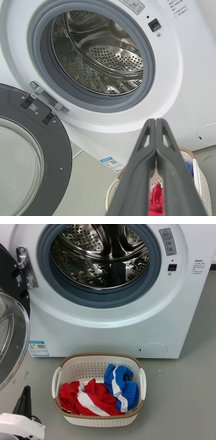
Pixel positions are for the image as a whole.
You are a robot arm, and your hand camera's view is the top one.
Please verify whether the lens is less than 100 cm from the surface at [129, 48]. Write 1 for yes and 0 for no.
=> 1
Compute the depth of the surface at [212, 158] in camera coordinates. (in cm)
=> About 58.8 cm
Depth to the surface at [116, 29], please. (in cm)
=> About 81.2 cm
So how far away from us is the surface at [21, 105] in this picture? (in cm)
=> About 59.6 cm
